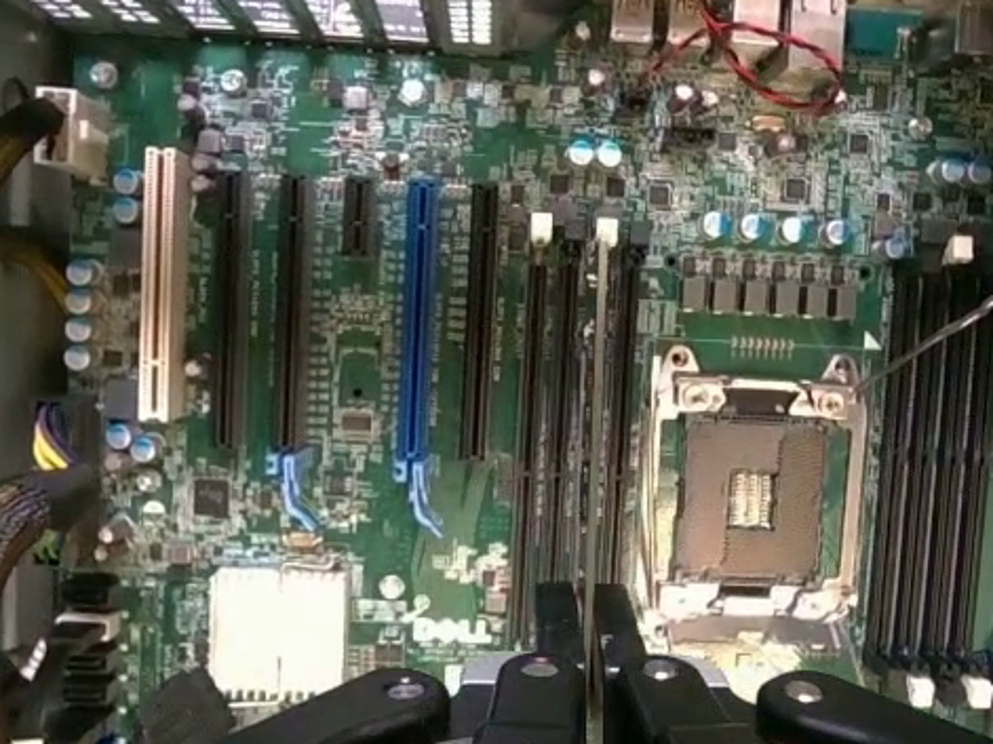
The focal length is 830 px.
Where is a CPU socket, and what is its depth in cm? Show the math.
Pixel: (749, 492)
Edges: (743, 615), (762, 378)
Apparent span = √((762 - 743)² + (615 - 378)²) = 238 px
Real span ≈ 8.2 cm
Distance = focal length × real span / apparent span = 830 × 8.2 / 238 = 28.6 cm
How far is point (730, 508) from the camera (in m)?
0.284
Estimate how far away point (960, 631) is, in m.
0.287
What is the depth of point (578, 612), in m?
0.140
